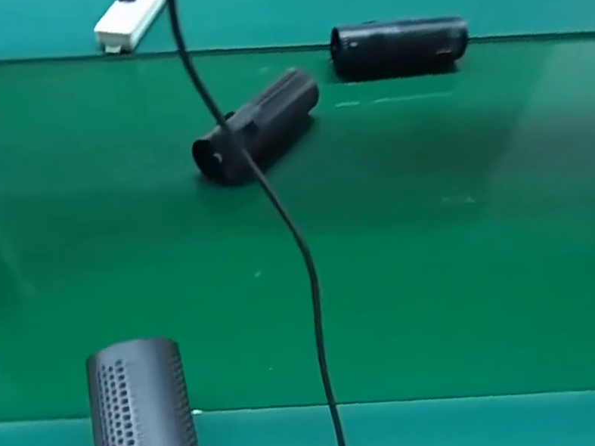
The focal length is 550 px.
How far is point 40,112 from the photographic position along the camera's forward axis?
77.5 cm

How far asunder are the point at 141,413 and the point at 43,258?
607 mm

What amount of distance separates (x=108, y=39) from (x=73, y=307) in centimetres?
39.4

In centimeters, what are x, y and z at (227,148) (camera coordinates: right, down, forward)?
(-7.3, -7.7, 56.4)

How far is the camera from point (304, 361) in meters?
0.818

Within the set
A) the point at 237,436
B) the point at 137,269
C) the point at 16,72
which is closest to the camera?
the point at 237,436

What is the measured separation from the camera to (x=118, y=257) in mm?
839

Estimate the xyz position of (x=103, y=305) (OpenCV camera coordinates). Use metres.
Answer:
(-0.300, 0.127, 0.816)

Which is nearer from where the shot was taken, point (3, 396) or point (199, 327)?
point (3, 396)

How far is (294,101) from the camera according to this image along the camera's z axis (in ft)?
2.031

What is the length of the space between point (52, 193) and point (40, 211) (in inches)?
1.26

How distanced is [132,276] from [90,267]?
67 millimetres

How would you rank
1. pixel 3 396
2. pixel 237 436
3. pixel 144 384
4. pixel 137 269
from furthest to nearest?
1. pixel 137 269
2. pixel 3 396
3. pixel 237 436
4. pixel 144 384

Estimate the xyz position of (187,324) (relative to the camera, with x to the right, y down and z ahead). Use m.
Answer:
(-0.175, 0.161, 0.845)

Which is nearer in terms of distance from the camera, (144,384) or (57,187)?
(144,384)

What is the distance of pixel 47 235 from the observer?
0.795m

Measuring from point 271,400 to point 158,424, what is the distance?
1.872ft

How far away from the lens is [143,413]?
0.271 metres

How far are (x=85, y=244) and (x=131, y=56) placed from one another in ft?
0.965

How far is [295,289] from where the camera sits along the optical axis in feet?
2.750

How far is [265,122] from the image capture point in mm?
589

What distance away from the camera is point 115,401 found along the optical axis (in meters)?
0.273
